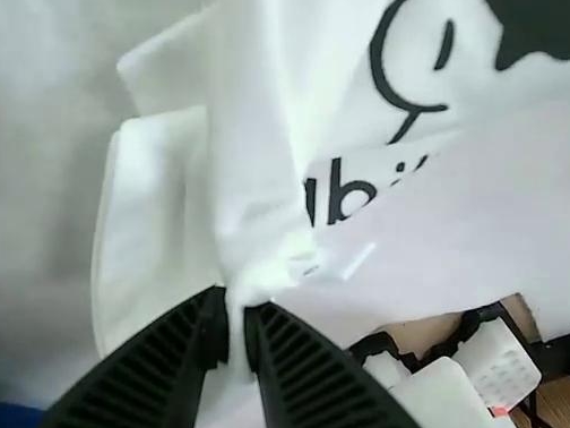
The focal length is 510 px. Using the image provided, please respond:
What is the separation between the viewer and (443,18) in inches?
5.12

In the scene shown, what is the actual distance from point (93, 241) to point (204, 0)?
7.3cm

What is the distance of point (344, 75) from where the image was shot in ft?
0.42

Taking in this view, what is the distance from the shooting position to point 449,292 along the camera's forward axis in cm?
21.2

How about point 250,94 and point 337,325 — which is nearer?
point 250,94

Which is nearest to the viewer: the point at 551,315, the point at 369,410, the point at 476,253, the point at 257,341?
the point at 369,410

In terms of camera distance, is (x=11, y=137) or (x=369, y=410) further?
(x=11, y=137)

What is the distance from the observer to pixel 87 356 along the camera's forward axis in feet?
0.57

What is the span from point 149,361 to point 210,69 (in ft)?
0.22

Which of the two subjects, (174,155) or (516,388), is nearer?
(174,155)

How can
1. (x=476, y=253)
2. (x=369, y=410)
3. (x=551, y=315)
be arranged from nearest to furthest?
(x=369, y=410) < (x=476, y=253) < (x=551, y=315)

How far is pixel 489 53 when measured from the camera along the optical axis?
14.0 cm

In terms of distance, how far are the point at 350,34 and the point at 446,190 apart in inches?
2.88

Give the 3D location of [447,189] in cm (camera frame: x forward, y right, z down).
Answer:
(17.5, 5.4, -0.8)

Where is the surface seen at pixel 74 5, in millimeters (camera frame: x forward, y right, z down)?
(108, -45, -44)

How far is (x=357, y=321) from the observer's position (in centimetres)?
20.7

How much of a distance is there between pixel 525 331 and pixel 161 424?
22.1 cm

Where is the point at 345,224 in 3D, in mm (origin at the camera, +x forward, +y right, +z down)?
(171, 20, 4)

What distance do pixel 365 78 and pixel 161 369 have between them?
8.6 centimetres

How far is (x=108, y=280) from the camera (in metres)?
0.14

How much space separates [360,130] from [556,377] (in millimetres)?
229

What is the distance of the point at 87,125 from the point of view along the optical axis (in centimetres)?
12.4

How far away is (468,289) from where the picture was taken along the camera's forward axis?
215 mm
